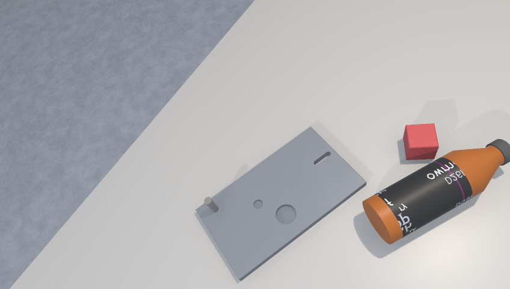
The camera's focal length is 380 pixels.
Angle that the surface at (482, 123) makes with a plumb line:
90 deg
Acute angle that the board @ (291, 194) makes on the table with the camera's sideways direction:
34 deg
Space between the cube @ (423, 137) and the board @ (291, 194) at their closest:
0.065m
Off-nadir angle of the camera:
33 deg
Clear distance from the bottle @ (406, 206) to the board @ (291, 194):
0.027m
